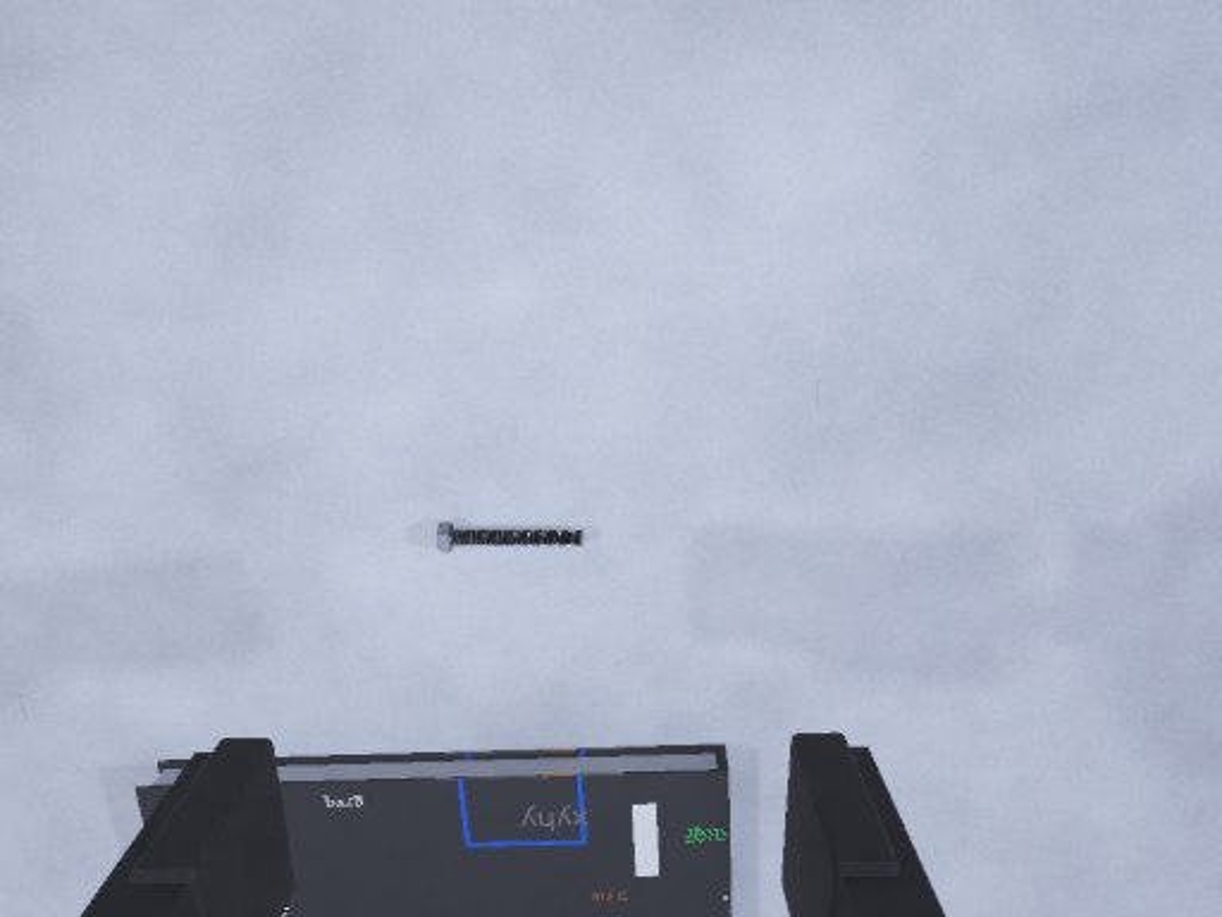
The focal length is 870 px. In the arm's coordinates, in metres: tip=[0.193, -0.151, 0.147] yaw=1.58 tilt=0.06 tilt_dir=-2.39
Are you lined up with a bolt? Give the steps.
Bolt: at (502, 538)
Where the gripper would land: (577, 567)
Gap right in the picture: about -0.016 m
Gap up in the picture: about 0.009 m
Picture right, in the arm's axes = (cos(yaw), sin(yaw)) = (cos(1.58), sin(1.58)) = (-0.009, 1.000)
Picture up, in the arm's axes = (-sin(yaw), cos(yaw)) = (-1.000, -0.009)
Move = gap right * picture right + gap up * picture up = -0.016 * (-0.009, 1.000) + 0.009 * (-1.000, -0.009) = (-0.009, -0.016) m
New position = tip + move = (0.193, -0.151) + (-0.009, -0.016) = (0.184, -0.167) m
Distance to move = sqrt((-0.009)^2 + (-0.016)^2) = 0.018 m
Lined up (within 0.02 m)? 0.018 < 0.02, so yes
